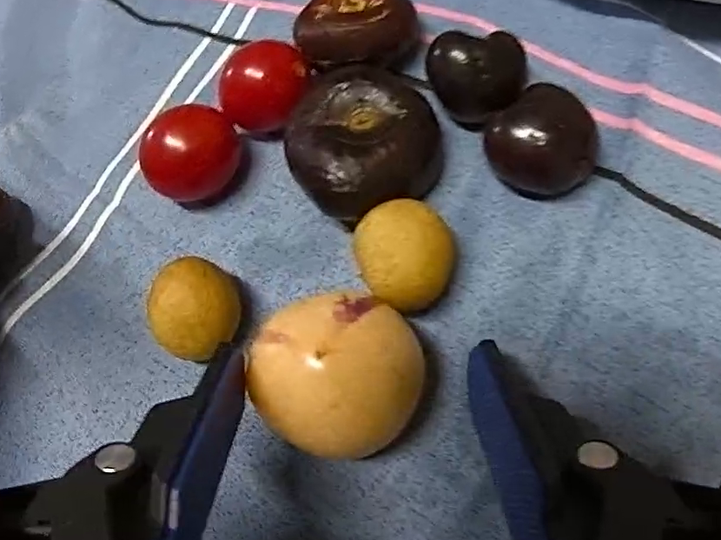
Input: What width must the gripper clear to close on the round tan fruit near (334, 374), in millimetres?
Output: 39
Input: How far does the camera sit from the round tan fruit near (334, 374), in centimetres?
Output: 10.8
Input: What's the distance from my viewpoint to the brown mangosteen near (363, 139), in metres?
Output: 0.143
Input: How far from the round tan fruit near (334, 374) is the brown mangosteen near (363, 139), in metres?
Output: 0.065
